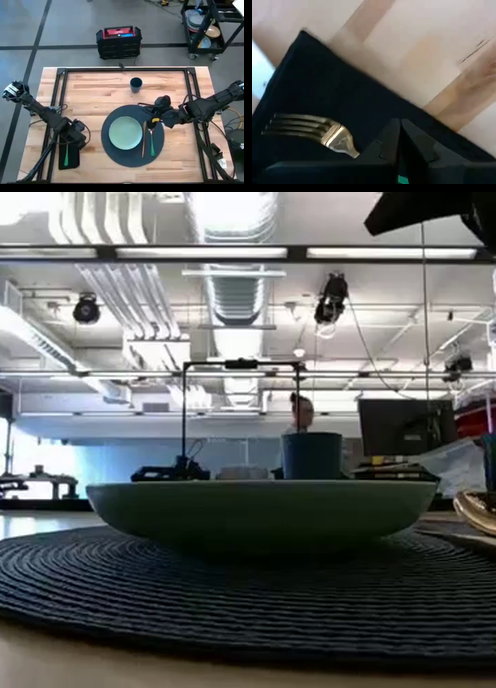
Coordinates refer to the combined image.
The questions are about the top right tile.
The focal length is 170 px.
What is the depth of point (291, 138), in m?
0.147
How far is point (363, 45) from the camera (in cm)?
12.3
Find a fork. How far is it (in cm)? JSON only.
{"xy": [312, 132], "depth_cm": 14.8}
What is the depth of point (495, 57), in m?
0.136
